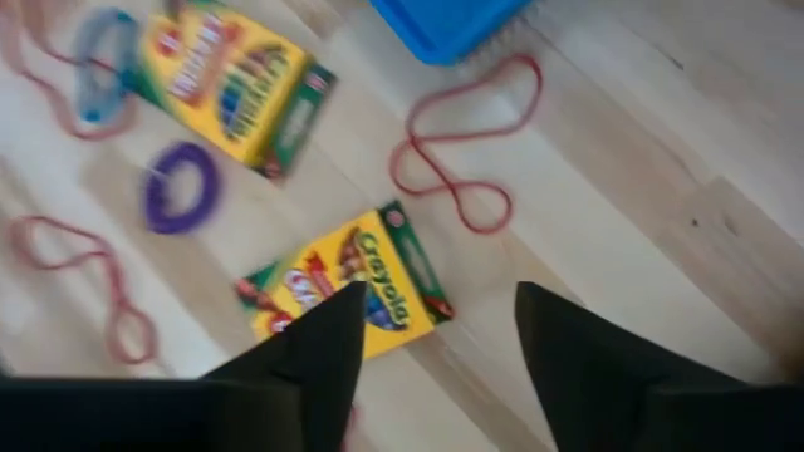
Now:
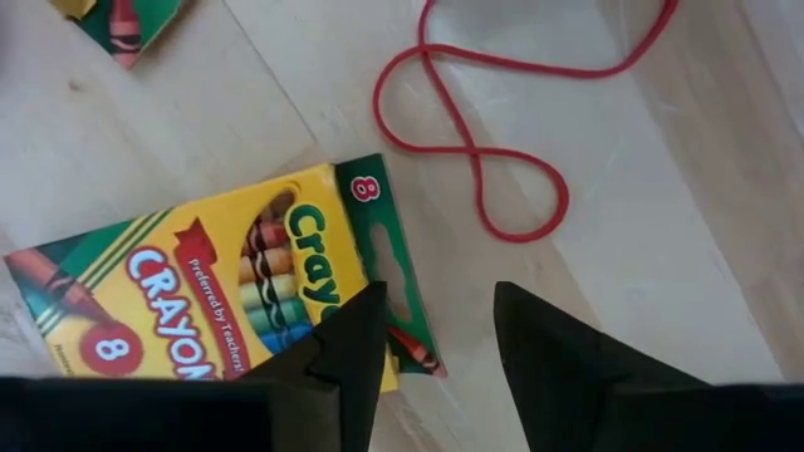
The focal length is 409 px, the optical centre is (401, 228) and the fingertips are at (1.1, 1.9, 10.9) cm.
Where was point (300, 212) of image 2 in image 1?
[364, 237]
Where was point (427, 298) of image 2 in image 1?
[440, 274]
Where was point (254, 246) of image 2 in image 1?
[343, 259]
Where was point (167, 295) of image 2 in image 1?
[306, 293]
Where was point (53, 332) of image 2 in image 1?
[254, 321]
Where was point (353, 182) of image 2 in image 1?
[389, 216]
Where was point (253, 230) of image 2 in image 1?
[341, 251]
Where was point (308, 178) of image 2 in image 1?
[365, 219]
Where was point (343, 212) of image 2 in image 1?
[386, 233]
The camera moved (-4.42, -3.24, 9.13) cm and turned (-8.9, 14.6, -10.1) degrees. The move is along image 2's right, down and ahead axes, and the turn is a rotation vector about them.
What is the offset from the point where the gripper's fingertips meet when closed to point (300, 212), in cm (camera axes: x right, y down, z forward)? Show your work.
Match in image 1: (364, 237)
Lens distortion: small
Corrected for the turn = (364, 237) rotated by (8.9, -14.6, 10.1) degrees = (258, 155)
Shift in y = 155 - 212 = -57 px
Pixels from centre = 155 - 228 = -73 px
Depth = (focal length · move down - pixels from centre · move ahead) / shift = (409 · (-3.24) - (-73) · 9.13) / (-57) = (-1325.16 - (-666.49)) / (-57) = -658.67 / (-57) = 11.6 cm
Right of the camera = (x - centre x) · depth / focal length = (300 - 401) · 11.6 / 409 = -2.9 cm
Down from the camera = (y - centre y) · depth / focal length = (212 - 228) · 11.6 / 409 = -0.5 cm
From the fingertips = (right, down, depth) - fingertips = (-2.9, -0.5, 11.6) - (1.1, 1.9, 10.9) = (-4.0, -2.4, 0.7) cm
Would closing now pinch that exact spot? no
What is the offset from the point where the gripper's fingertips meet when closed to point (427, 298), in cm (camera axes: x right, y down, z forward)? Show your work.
Match in image 1: (440, 274)
Lens distortion: small
Corrected for the turn = (440, 274) rotated by (8.9, -14.6, 10.1) degrees = (332, 207)
Shift in x = 332 - 427 = -95 px
Pixels from centre = 332 - 401 = -69 px
Depth = (focal length · move right - pixels from centre · move ahead) / shift = (409 · (-4.42) - (-69) · 9.13) / (-95) = (-1807.78 - (-629.97)) / (-95) = -1177.81 / (-95) = 12.4 cm
Right of the camera = (x - centre x) · depth / focal length = (427 - 401) · 12.4 / 409 = 0.8 cm
Down from the camera = (y - centre y) · depth / focal length = (298 - 228) · 12.4 / 409 = 2.1 cm
From the fingertips = (right, down, depth) - fingertips = (0.8, 2.1, 12.4) - (1.1, 1.9, 10.9) = (-0.3, 0.2, 1.5) cm
Would closing now pinch that exact spot? maybe
